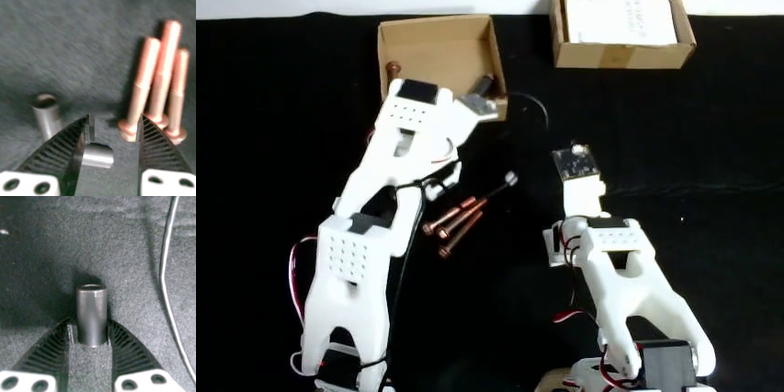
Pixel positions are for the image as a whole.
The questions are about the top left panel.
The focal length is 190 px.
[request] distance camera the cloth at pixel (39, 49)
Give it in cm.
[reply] about 10.7 cm
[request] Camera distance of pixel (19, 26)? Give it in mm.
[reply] about 99 mm
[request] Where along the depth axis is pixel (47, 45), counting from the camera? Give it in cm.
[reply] about 10.6 cm
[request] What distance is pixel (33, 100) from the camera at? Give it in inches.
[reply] about 5.1 in
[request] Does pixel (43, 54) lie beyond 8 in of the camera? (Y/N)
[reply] N
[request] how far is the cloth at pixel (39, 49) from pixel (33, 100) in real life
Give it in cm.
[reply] about 3.9 cm
